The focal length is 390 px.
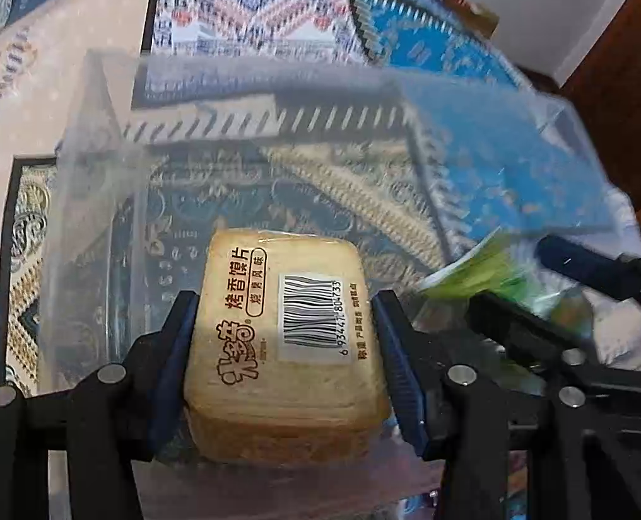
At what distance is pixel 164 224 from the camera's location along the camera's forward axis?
179 mm

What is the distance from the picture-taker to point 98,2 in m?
0.208

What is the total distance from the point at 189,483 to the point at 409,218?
0.171 m

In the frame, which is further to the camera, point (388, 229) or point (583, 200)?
point (583, 200)

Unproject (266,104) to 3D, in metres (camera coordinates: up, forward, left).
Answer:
(0.090, 0.211, 0.031)

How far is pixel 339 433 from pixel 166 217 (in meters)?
0.136

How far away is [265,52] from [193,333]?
0.207 metres

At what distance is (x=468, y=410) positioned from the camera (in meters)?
0.072

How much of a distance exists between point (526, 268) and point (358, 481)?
17.3 centimetres

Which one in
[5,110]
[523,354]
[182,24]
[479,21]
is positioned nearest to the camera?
[523,354]

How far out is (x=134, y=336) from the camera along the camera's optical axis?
154 millimetres

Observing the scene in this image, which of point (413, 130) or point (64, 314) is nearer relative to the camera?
point (64, 314)

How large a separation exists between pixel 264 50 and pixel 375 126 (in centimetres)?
9.4

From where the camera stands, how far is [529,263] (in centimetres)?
23.1

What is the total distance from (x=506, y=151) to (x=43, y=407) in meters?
0.299

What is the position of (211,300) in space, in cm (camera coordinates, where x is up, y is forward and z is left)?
(-1.2, 11.0, 3.1)

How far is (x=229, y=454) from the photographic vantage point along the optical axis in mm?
99

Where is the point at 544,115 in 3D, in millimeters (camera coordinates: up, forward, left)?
(78, 187, -133)

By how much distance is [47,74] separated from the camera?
0.183 meters

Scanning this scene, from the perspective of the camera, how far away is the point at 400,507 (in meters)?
0.155

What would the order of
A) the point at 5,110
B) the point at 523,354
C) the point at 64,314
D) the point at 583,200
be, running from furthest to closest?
1. the point at 583,200
2. the point at 5,110
3. the point at 523,354
4. the point at 64,314

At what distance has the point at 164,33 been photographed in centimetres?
22.0
